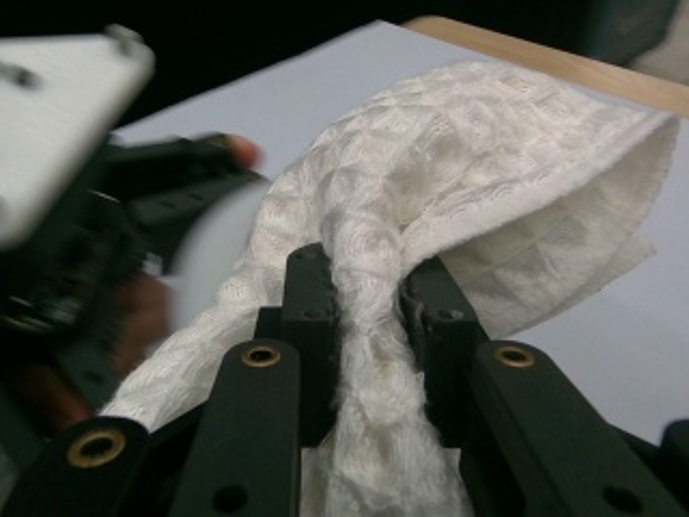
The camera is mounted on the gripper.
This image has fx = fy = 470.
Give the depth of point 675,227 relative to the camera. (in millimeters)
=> 298 millimeters.
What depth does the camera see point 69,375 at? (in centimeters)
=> 12.6 centimeters.
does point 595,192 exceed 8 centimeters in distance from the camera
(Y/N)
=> Y.
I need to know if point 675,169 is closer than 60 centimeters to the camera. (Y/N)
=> Y.
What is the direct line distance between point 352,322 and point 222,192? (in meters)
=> ~0.110 meters
